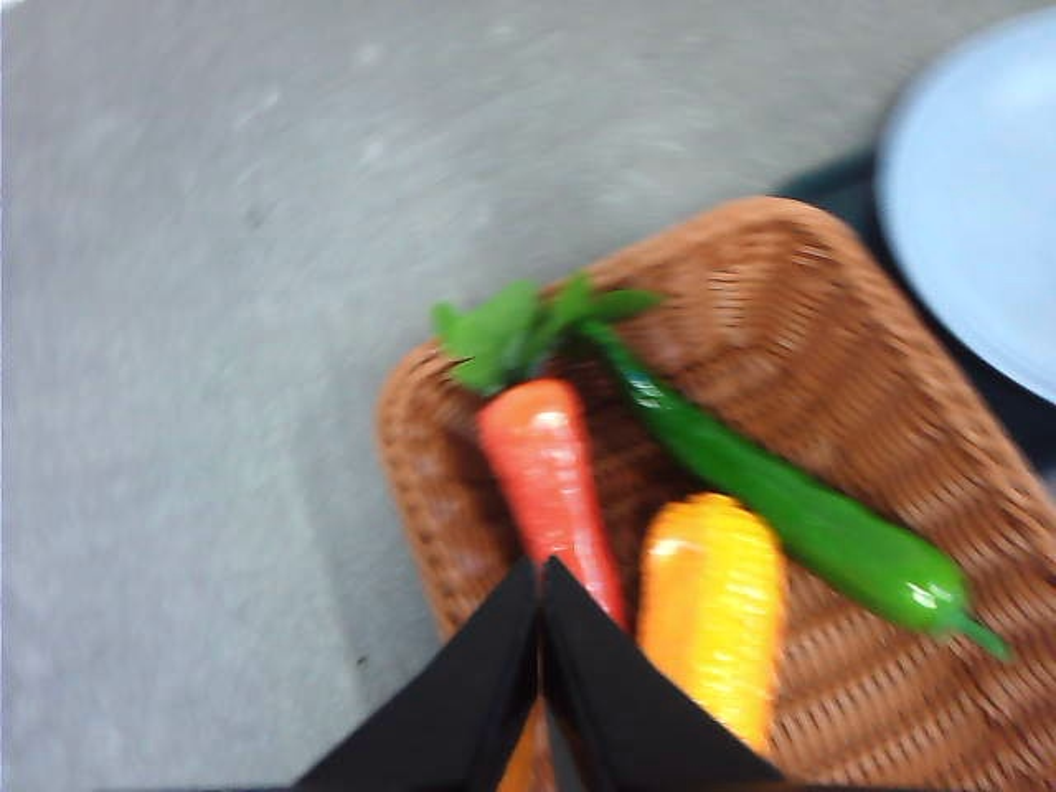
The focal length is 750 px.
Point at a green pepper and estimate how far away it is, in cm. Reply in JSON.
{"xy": [792, 512], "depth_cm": 27.6}
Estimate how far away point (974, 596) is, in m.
0.262
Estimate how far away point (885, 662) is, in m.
0.279
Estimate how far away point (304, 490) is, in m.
0.359
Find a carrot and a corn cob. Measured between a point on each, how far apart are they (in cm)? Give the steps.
Carrot: pixel (545, 471), depth ≈ 27.1 cm
Corn cob: pixel (715, 609), depth ≈ 25.0 cm
Offset in the image plane ≈ 7.2 cm
Depth offset = 27.1 − 25.0 = 2.1 cm
Straight-line distance = √(offset in the image plane² + depth offset²) = √(7.2² + 2.1²) = 7.5 cm
